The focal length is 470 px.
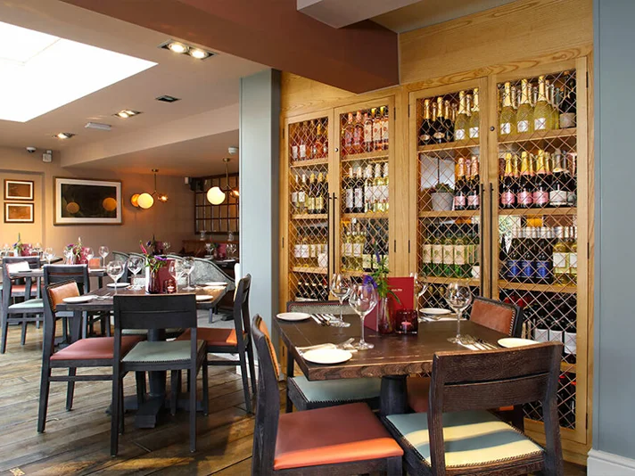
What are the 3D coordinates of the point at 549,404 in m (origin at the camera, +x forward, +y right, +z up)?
(1.55, 0.78, -0.56)

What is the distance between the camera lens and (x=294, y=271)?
413 centimetres

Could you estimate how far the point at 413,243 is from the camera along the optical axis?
132 inches

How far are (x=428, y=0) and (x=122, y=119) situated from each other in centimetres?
455

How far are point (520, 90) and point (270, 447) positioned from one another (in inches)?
99.6

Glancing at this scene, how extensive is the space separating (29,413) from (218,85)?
3169mm

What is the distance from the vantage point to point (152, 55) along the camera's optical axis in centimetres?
365

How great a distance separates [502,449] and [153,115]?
565 cm

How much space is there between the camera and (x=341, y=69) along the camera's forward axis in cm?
315

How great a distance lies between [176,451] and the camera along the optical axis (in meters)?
2.81

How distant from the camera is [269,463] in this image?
159 centimetres

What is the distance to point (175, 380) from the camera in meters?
3.32

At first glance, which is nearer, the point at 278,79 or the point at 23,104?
the point at 278,79

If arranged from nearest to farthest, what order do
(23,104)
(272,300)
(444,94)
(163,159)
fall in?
1. (444,94)
2. (272,300)
3. (23,104)
4. (163,159)

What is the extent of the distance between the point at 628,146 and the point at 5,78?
6.74 m

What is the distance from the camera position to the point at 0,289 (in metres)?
6.28

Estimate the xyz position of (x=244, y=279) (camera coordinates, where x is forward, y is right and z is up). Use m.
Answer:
(3.38, -0.52, -0.30)

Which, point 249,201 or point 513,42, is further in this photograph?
point 249,201

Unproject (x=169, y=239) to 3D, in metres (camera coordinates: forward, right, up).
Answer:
(10.81, -3.39, -0.03)

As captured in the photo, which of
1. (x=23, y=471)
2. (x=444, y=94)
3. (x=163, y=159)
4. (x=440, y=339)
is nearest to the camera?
(x=440, y=339)

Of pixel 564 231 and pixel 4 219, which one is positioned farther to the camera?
pixel 4 219

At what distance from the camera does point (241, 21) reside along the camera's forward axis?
8.09 ft

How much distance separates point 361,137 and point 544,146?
140 cm
